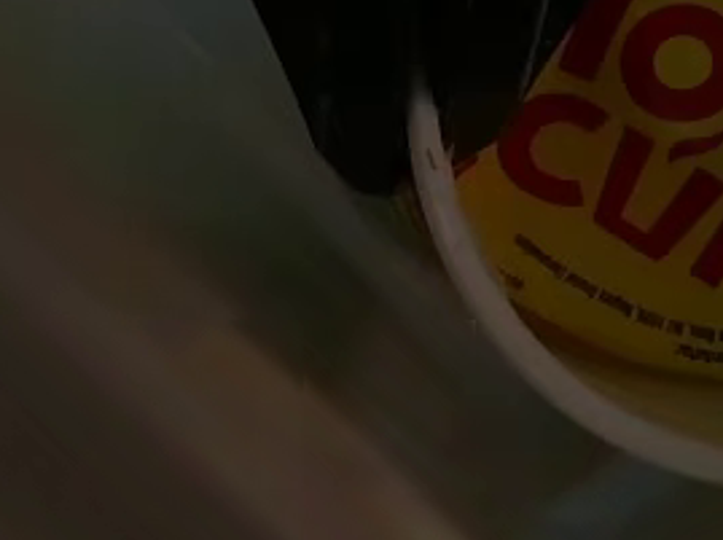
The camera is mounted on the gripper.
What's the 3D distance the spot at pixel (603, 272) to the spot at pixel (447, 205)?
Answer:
3.2 centimetres
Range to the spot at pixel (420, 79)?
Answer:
8.5 centimetres
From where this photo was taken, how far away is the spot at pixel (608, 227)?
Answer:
11.6 centimetres
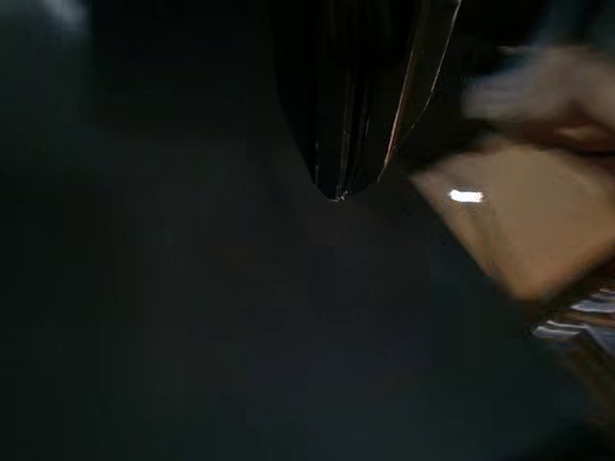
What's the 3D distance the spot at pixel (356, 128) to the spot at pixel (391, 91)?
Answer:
1.1 centimetres
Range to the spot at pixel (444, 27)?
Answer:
6.6 centimetres
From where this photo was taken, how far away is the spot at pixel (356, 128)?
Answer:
7.8 centimetres
